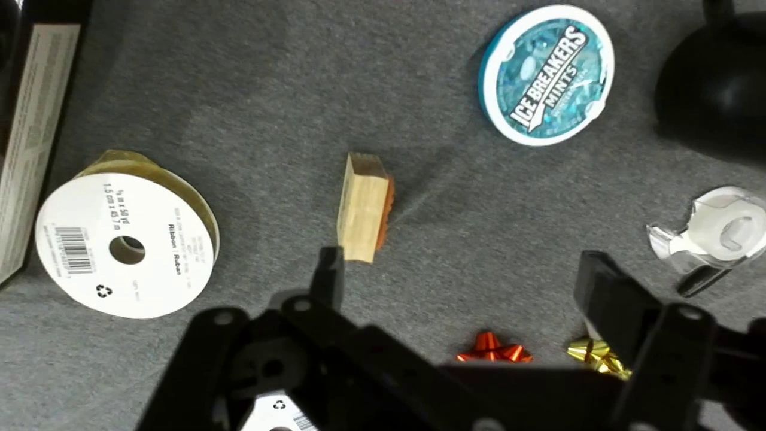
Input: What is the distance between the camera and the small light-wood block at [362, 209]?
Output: Roughly 23.8cm.
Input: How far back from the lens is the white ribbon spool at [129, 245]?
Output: The camera is 27.2cm from the white ribbon spool at [129, 245].
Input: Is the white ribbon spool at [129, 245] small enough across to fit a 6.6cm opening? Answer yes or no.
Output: No
